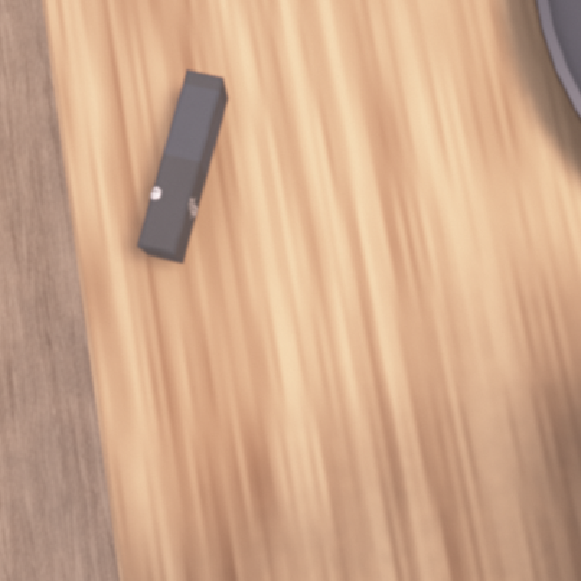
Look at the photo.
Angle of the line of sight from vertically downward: 6°
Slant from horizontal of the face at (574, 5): 18°
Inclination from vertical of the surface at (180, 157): 90°
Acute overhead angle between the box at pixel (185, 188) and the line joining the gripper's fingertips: 75°
